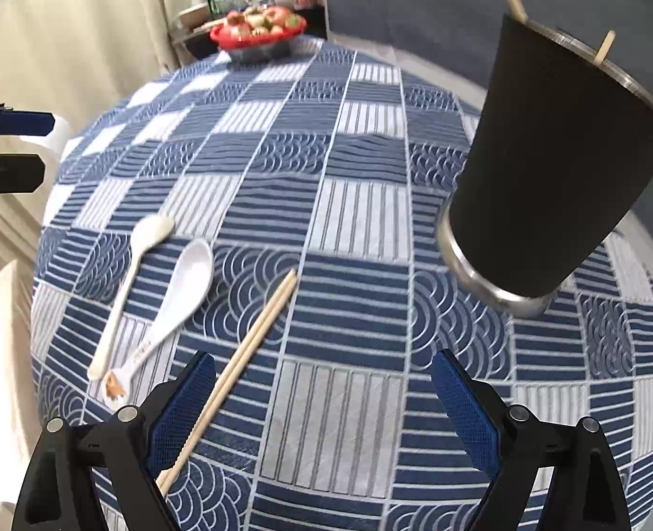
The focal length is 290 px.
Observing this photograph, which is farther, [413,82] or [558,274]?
[413,82]

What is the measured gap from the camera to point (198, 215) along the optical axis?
231 millimetres

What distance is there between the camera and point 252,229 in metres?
0.22

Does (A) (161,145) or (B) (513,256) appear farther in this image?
(A) (161,145)

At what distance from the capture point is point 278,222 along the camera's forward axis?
21.9cm

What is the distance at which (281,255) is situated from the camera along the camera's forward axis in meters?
0.20

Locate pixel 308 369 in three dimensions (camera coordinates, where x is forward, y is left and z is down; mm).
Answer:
(161, 10, 60)

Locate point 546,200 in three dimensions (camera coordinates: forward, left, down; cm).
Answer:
(10.6, -10.3, -3.1)

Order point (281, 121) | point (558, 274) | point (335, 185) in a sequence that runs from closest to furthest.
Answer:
point (558, 274) < point (335, 185) < point (281, 121)

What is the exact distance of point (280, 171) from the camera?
9.92 inches

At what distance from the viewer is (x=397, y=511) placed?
4.44 inches

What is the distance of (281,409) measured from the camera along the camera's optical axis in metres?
0.15

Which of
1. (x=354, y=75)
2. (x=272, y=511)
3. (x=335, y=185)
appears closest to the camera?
(x=272, y=511)

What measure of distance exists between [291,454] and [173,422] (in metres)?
0.09

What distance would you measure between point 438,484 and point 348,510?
52mm

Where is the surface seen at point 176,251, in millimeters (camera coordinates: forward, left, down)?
(212, 120, -12)

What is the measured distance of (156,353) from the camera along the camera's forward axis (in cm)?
16.9

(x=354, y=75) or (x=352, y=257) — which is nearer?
(x=352, y=257)

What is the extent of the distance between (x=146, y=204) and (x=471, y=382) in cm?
29.7

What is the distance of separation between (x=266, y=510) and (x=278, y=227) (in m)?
0.19

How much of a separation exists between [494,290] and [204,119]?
0.38 metres

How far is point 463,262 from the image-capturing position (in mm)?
181

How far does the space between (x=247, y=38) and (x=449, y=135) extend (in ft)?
1.20
